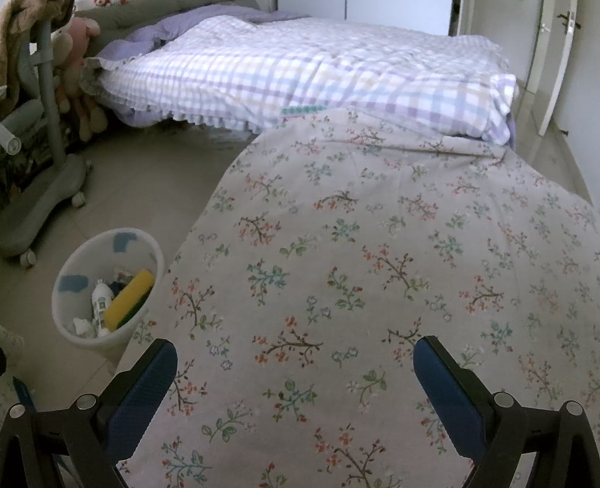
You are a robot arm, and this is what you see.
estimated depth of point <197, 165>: 100.8 centimetres
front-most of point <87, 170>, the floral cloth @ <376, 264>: The floral cloth @ <376, 264>
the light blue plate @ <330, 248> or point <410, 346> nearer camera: No light blue plate in view
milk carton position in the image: Not in this picture
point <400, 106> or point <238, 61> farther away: Point <238, 61>
